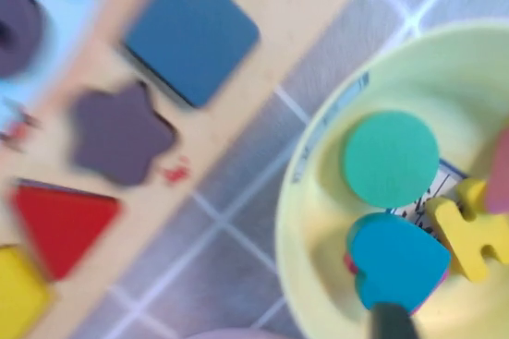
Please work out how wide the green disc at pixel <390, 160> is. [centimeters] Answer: I'd say 3.4 cm.
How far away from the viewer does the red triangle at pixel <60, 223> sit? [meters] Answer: It's roughly 0.203 m from the lens.
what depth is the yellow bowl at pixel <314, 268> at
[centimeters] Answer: The depth is 21.7 cm.
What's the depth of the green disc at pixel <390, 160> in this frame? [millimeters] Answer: 198 mm.
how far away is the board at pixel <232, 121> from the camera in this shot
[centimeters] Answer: 20.6 cm from the camera.
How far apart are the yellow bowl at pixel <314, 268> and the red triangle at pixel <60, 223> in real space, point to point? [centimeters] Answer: Close to 9.4 cm.
